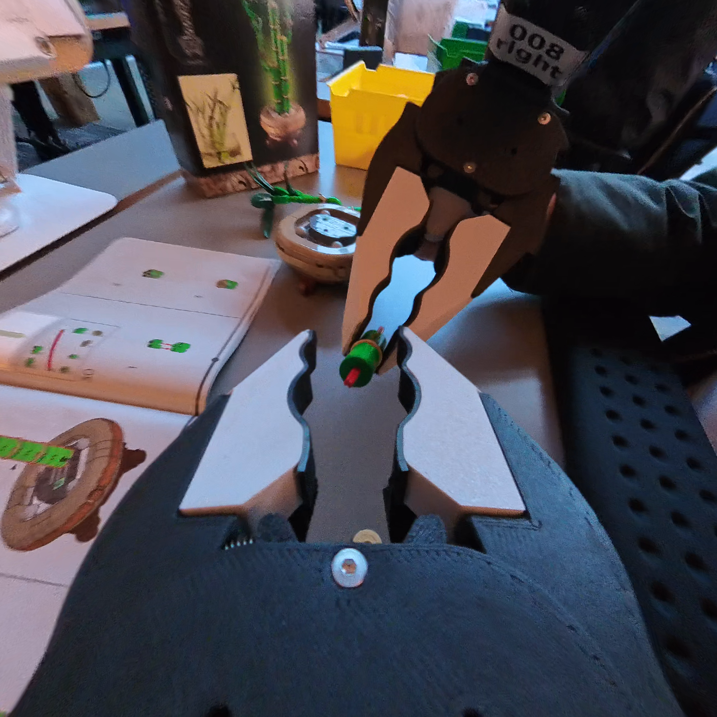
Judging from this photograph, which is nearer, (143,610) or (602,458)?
(143,610)

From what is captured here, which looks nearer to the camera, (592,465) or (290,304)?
(592,465)

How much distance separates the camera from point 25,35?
0.247 m

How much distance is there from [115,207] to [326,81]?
72.3 centimetres

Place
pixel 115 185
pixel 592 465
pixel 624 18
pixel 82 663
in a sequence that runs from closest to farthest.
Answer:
pixel 82 663
pixel 592 465
pixel 115 185
pixel 624 18

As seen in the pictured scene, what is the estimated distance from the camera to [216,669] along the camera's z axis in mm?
40

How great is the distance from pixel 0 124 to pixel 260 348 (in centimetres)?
34.9

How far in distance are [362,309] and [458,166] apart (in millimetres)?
85

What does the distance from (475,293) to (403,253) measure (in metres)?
0.050

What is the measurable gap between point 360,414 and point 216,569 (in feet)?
0.580

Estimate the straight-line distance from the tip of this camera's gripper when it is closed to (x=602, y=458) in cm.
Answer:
18.7

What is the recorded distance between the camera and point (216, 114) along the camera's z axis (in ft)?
1.149

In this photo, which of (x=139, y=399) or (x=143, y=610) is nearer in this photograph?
(x=143, y=610)

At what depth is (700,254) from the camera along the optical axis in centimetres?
24.6

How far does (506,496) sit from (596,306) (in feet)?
1.049

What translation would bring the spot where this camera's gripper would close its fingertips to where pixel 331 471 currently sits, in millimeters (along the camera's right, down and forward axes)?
(-17, 88, 44)

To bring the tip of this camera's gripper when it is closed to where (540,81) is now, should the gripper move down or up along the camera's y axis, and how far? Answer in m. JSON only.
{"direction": "up", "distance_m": 0.117}

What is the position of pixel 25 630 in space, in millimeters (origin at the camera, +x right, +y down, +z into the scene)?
(-154, 126, 139)

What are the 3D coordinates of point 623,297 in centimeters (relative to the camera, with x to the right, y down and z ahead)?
(25.5, -5.9, 29.0)

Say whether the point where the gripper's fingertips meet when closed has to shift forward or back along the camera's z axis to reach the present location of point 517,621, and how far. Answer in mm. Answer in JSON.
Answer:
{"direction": "back", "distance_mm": 109}

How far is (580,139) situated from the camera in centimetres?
79.1

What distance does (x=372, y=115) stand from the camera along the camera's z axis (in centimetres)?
43.8

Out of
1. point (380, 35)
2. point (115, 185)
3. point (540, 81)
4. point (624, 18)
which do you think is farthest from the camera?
point (380, 35)

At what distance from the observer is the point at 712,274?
0.818 ft

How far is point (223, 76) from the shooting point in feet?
1.092

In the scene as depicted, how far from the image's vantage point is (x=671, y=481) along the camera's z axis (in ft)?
0.631

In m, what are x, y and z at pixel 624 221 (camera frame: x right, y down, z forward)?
(0.223, -0.115, 0.252)
